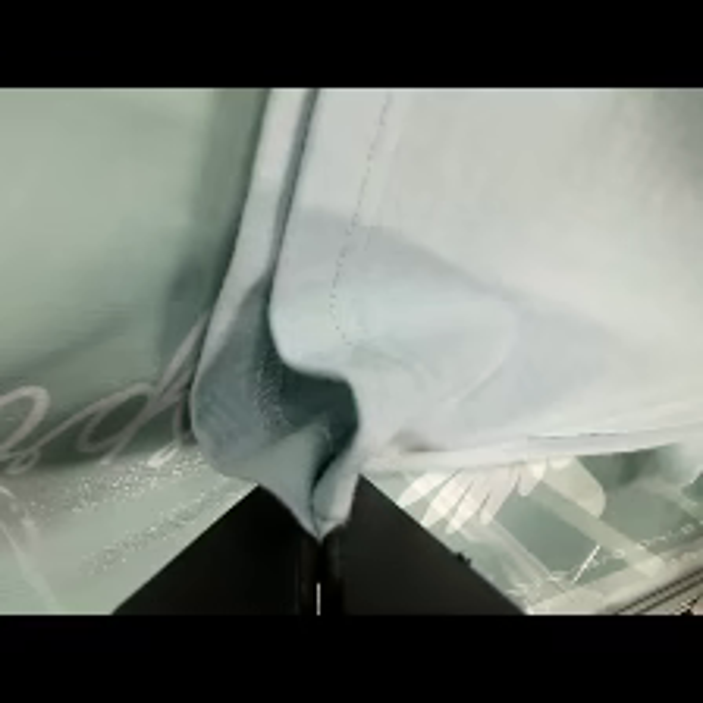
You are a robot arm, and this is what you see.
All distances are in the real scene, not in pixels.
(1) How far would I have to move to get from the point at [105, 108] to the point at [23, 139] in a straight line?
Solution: Looks like 1.2 centimetres.
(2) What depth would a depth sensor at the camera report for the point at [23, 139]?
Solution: About 10.5 centimetres.
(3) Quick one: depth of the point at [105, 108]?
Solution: Around 10.9 centimetres.
